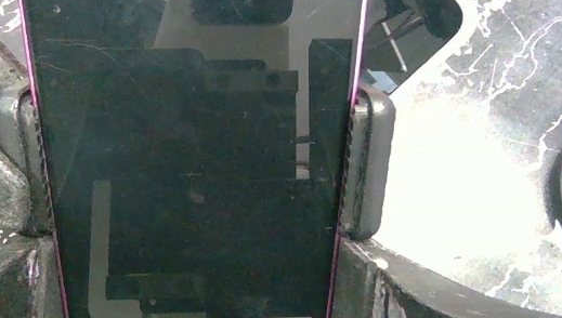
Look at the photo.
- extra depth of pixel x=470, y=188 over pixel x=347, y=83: 23.1 cm
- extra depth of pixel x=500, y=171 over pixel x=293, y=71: 23.9 cm
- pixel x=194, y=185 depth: 10.7 cm
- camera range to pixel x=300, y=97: 10.4 cm
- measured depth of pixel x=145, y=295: 11.4 cm
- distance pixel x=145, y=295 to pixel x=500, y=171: 29.4 cm
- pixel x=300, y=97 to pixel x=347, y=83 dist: 1.1 cm
